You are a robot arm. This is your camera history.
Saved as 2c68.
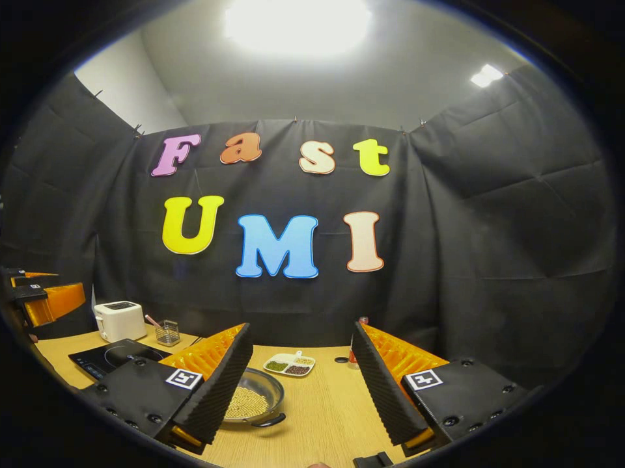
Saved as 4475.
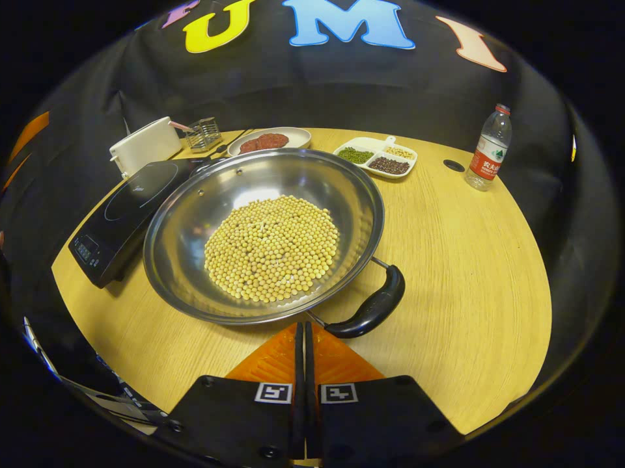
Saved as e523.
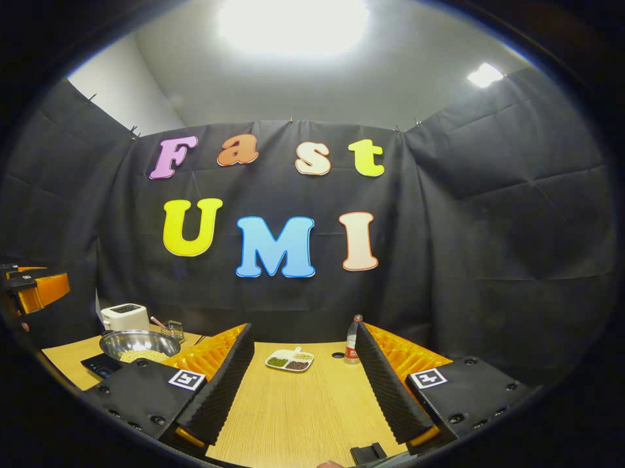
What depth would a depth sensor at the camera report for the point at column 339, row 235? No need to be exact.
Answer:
981 mm
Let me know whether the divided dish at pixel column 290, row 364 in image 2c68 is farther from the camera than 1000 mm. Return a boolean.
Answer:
false
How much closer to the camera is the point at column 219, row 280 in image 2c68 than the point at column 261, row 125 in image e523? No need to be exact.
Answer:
266 mm
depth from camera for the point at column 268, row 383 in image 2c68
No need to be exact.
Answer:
434 mm
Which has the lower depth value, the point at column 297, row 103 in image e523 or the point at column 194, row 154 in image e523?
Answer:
the point at column 194, row 154 in image e523
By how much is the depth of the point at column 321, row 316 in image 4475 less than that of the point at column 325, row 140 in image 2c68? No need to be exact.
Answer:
902 mm
